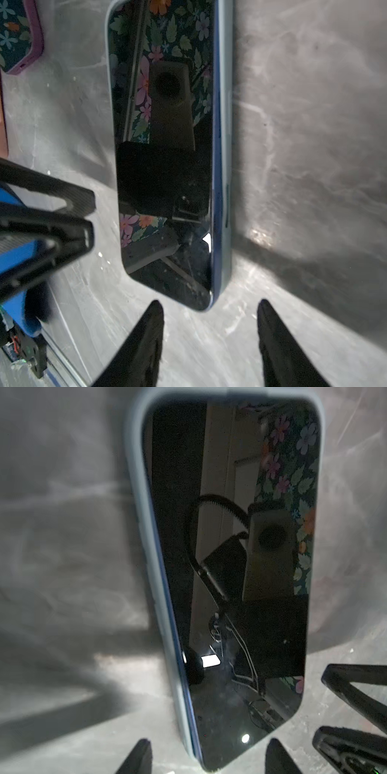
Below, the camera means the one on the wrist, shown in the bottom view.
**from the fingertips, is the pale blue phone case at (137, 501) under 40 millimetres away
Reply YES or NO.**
NO

